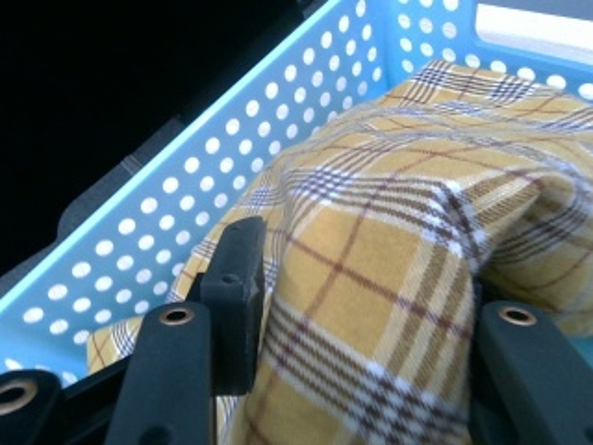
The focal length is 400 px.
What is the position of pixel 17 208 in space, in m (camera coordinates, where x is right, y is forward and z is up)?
(-0.711, 0.995, 0.036)

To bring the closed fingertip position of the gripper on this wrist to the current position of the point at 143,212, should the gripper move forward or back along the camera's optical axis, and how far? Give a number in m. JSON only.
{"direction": "forward", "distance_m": 0.090}

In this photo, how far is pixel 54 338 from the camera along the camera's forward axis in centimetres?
19.9

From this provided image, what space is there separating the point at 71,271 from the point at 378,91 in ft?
0.722

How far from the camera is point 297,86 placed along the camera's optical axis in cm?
23.2

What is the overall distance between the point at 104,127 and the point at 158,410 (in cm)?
115.1

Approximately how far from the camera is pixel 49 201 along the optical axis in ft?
3.429

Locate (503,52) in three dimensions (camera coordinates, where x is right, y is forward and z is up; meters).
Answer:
(0.108, 0.213, 0.089)

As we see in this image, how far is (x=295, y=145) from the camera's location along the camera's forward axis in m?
0.244

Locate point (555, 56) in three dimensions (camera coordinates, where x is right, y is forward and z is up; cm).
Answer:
(12.4, 19.6, 8.0)

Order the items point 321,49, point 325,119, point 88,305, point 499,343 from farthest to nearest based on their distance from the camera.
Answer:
point 325,119
point 321,49
point 88,305
point 499,343

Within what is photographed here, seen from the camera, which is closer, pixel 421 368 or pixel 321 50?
pixel 421 368

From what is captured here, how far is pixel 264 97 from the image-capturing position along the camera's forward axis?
0.724 ft

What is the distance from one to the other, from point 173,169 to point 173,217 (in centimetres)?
2.8

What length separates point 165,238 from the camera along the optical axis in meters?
0.219

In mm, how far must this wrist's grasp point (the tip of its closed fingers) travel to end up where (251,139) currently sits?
131

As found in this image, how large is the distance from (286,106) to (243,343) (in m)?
0.180

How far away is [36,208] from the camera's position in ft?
3.376

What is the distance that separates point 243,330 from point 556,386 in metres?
0.051

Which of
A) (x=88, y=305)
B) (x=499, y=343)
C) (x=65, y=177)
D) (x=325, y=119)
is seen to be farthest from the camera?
(x=65, y=177)

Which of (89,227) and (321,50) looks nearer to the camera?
(89,227)

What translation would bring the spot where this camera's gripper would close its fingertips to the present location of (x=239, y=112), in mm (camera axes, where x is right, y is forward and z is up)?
(-36, 103, 68)

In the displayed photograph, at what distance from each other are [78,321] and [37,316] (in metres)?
0.021

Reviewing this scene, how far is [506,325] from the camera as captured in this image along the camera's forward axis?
71 millimetres

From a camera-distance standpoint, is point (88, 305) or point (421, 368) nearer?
point (421, 368)

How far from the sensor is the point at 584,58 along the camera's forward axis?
0.188 meters

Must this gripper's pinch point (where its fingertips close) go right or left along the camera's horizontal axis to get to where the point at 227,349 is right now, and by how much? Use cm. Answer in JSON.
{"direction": "left", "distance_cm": 1.9}
